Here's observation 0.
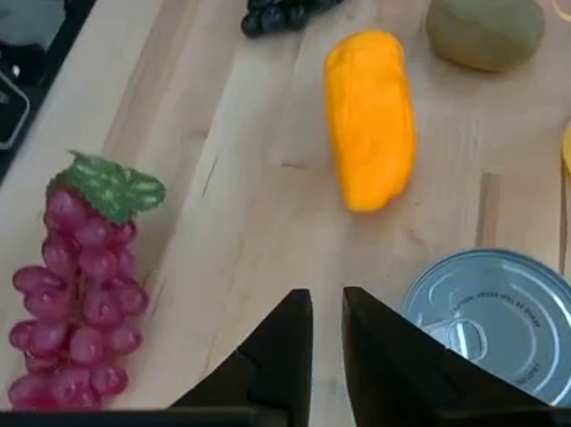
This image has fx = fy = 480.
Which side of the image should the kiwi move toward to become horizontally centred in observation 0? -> Left
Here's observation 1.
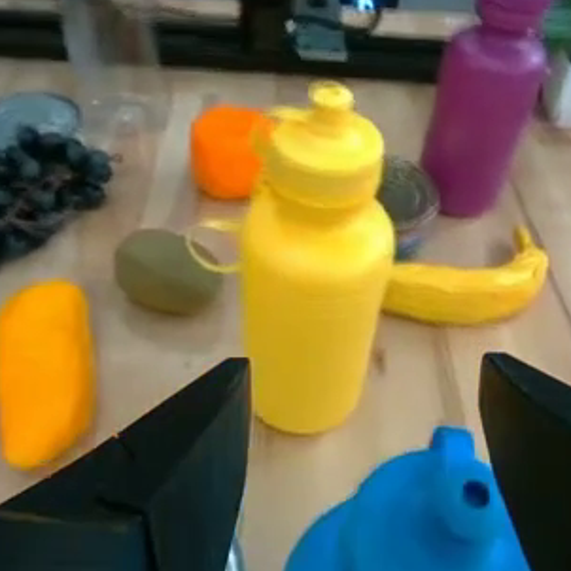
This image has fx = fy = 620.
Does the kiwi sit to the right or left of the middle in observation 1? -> Left
